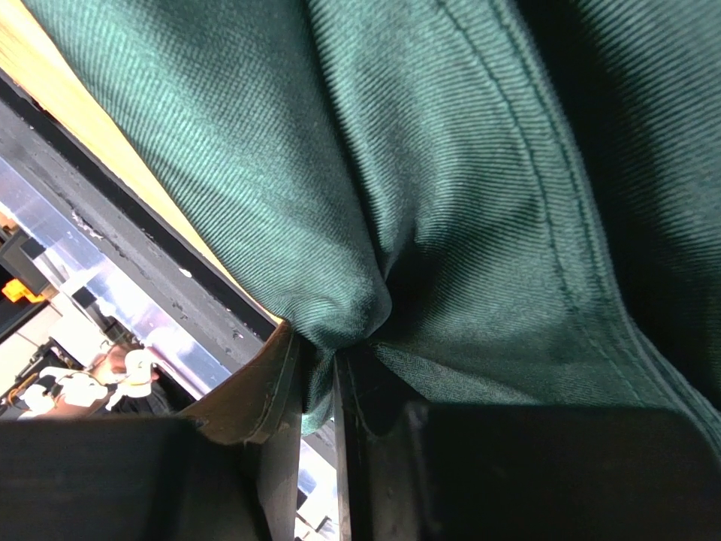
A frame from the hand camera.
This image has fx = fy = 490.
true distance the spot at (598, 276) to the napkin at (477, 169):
23 mm
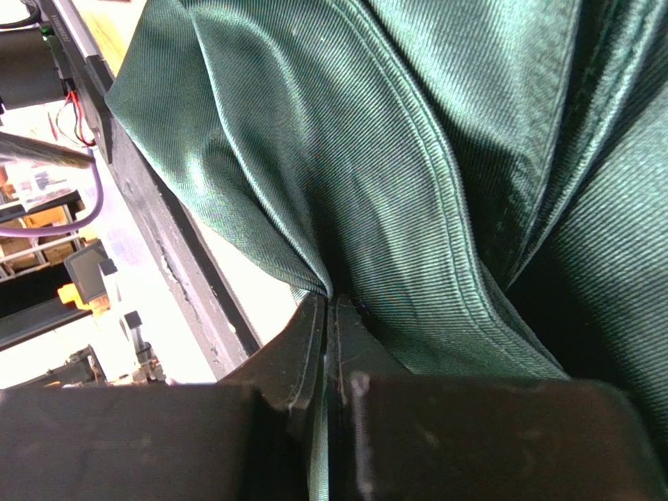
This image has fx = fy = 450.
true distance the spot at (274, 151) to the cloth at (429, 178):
50 mm
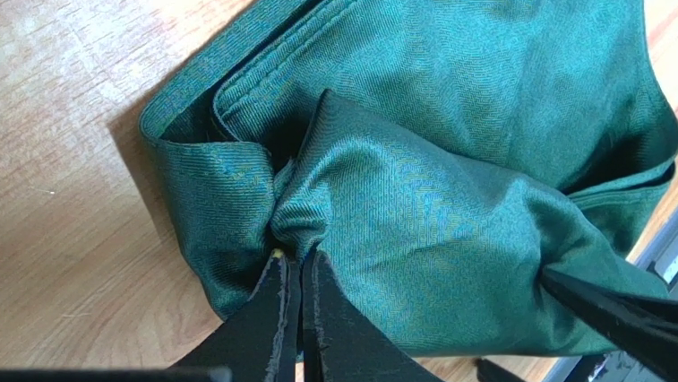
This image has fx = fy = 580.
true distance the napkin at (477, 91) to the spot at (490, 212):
42 mm
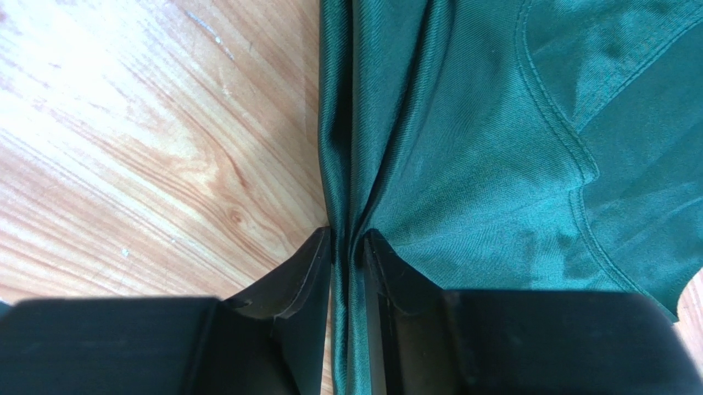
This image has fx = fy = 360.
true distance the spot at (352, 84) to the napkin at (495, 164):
79 mm
